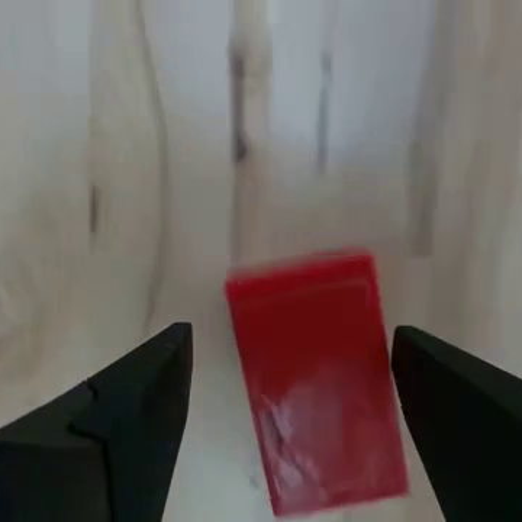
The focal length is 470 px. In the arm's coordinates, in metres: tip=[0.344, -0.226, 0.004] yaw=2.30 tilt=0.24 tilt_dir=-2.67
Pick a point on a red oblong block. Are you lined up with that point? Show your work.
Red oblong block: at (316, 374)
Where the gripper would land: (295, 343)
Offset right in the image: about 0.005 m
Offset up in the image: about -0.006 m
Image right, in the arm's axes = (cos(yaw), sin(yaw)) = (cos(2.30), sin(2.30)) = (-0.666, 0.746)
Image up, in the arm's axes = (-sin(yaw), cos(yaw)) = (-0.746, -0.666)
Move = offset right * image right + offset up * image up = 0.005 * (-0.666, 0.746) + (-0.006) * (-0.746, -0.666) = (0.001, 0.008) m
Goal = tip + move = (0.344, -0.226) + (0.001, 0.008) = (0.345, -0.218) m
Distance to move = sqrt(0.001^2 + 0.008^2) = 0.008 m
Lined up (within 0.02 m)? 0.008 < 0.02, so yes
